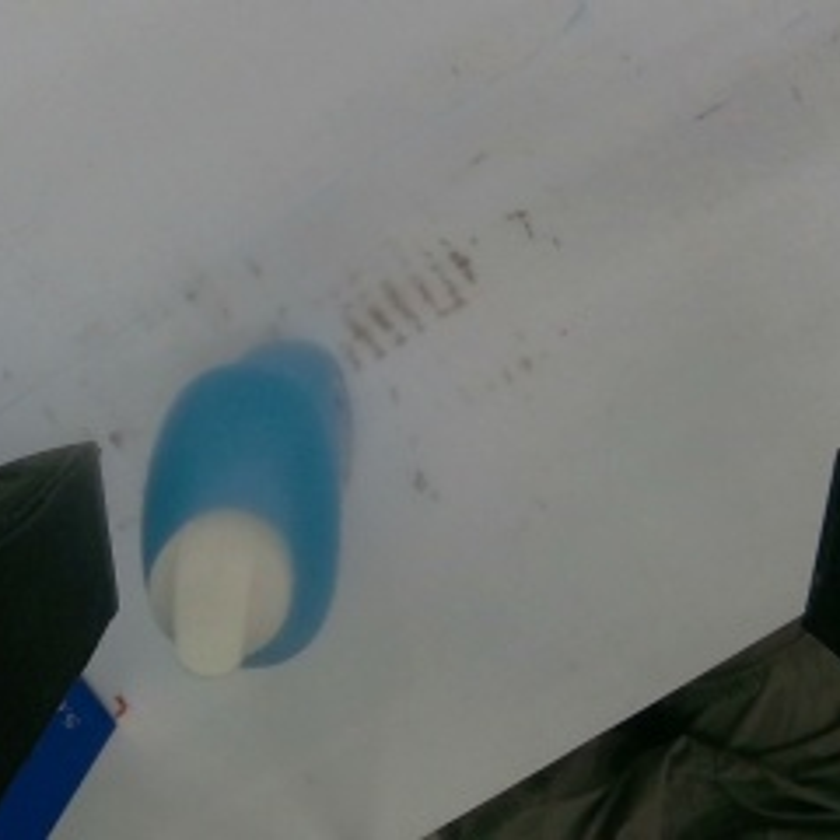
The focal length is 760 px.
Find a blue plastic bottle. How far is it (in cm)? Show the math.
Pixel: (243, 481)
Edge pixels: (145, 497), (336, 517)
Span in pixels = sqrt((336 - 145)^2 + (517 - 497)^2) = 192 px
Actual span: about 5.2 cm
Distance from the camera = focal length * actual span / span in pixels = 760 * 5.2 / 192 = 20.6 cm
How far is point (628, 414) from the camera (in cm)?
36.2
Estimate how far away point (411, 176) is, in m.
0.342
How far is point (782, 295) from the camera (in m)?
0.354
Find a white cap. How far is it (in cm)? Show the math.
Pixel: (225, 568)
Edge pixels: (166, 631), (281, 539)
Span in pixels = sqrt((281 - 166)^2 + (631 - 539)^2) = 147 px
Actual span: about 3.3 cm
Distance from the camera = focal length * actual span / span in pixels = 760 * 3.3 / 147 = 17.1 cm
